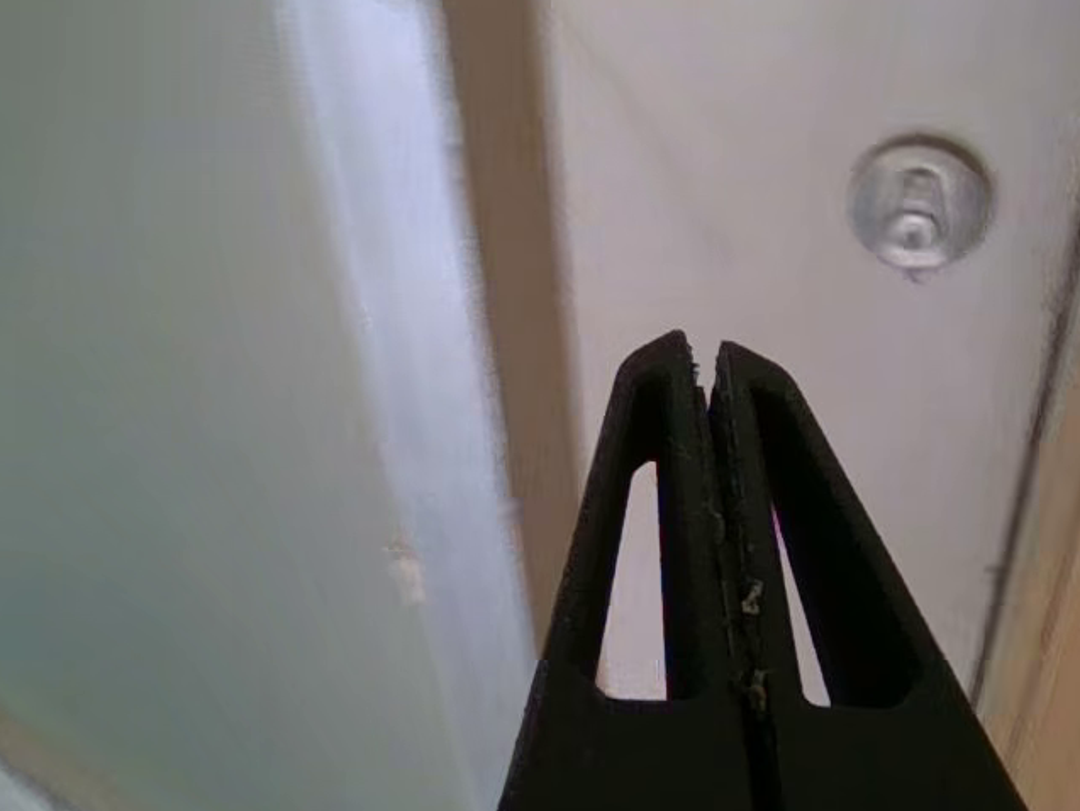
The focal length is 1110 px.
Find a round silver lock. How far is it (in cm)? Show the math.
Position in the image: (918, 201)
Edges: (857, 234), (980, 169)
Apparent span = sqrt((980 - 857)**2 + (234 - 169)**2) = 139 px
True span ~ 4.9 cm
Distance from the camera = focal length * true span / apparent span = 1110 * 4.9 / 139 = 39.1 cm
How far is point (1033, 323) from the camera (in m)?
0.406
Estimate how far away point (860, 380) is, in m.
0.449
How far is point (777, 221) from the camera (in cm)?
42.0
